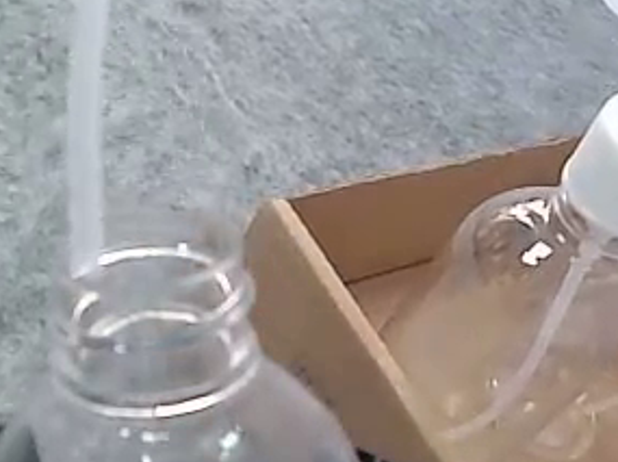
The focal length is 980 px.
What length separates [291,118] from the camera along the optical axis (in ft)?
1.339

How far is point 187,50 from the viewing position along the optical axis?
0.409 metres

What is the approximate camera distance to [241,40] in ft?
1.408

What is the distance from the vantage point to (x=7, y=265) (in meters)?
0.291

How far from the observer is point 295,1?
18.30 inches

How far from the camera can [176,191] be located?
0.355 meters
